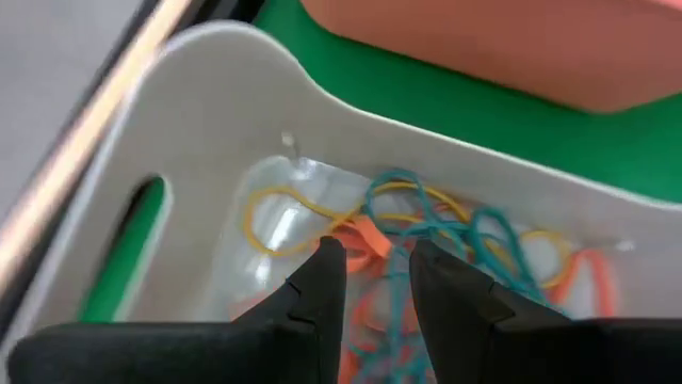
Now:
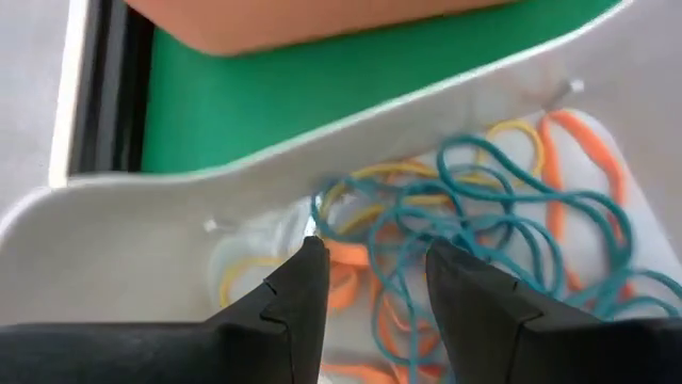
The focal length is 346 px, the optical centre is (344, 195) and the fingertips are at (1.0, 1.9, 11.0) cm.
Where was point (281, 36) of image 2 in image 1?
[382, 43]
